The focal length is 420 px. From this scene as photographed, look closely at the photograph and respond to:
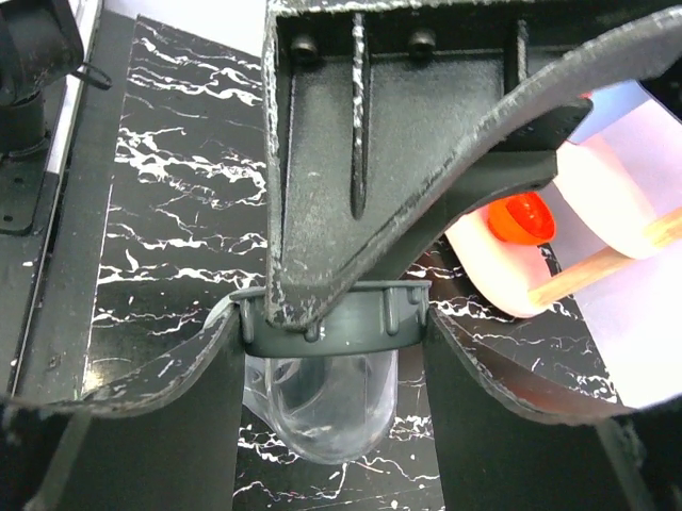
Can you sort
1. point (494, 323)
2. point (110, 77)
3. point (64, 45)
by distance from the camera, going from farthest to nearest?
point (494, 323), point (110, 77), point (64, 45)

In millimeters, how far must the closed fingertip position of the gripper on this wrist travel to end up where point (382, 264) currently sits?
39

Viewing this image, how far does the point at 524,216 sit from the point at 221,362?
602 mm

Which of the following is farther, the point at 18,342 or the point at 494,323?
the point at 494,323

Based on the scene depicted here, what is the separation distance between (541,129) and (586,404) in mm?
123

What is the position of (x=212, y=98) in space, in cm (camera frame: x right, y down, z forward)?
(-16.8, -20.5, 52.5)

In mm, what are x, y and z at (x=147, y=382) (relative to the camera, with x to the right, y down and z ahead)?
(-40, 25, 83)

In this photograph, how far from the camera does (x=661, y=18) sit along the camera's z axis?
0.285 feet

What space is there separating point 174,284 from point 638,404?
659 mm

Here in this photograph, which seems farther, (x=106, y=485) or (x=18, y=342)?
(x=18, y=342)

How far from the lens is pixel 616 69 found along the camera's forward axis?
3.88 inches

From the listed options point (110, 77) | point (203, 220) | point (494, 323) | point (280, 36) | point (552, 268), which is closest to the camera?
point (280, 36)

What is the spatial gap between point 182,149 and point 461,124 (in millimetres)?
424

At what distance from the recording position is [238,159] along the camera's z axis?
0.495 meters

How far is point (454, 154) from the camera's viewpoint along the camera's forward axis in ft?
0.324

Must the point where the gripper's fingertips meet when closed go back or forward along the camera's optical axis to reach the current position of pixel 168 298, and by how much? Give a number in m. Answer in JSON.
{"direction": "forward", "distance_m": 0.222}

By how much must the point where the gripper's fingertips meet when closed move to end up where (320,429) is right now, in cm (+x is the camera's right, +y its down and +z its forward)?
(-0.7, 4.2, 0.1)

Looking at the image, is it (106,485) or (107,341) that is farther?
(107,341)

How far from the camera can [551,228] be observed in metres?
0.604

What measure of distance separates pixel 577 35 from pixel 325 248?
0.265 feet

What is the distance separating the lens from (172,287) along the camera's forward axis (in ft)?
1.238

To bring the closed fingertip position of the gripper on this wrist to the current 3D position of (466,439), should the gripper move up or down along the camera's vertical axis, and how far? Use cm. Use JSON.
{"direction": "down", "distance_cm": 2.2}

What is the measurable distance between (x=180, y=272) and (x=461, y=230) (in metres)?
0.386

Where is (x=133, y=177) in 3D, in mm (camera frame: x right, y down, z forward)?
(-212, -83, 415)

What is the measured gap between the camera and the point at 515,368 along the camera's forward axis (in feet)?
0.304

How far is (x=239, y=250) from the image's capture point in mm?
432

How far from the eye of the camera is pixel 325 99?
11.0 centimetres
